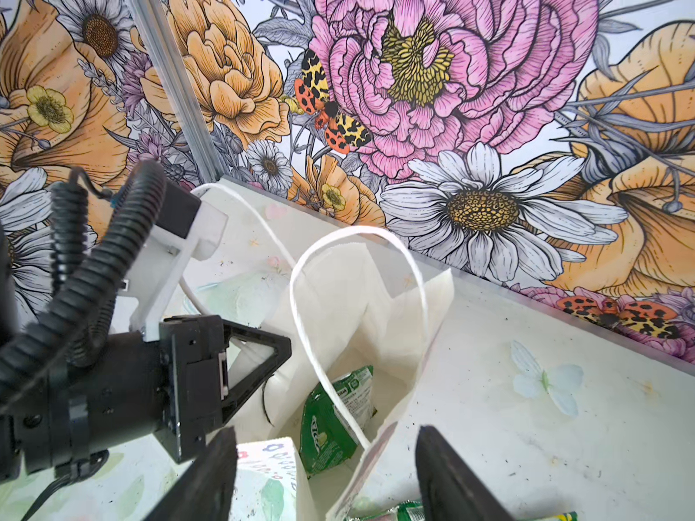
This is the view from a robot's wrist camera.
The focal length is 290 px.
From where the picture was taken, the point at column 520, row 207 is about 17.8 in away.
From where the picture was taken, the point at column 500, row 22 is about 13.0 in away.
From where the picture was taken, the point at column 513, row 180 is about 17.0 in away.
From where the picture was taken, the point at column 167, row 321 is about 6.4 in away.
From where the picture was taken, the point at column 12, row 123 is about 15.6 in away.
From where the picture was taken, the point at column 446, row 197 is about 19.5 in away.
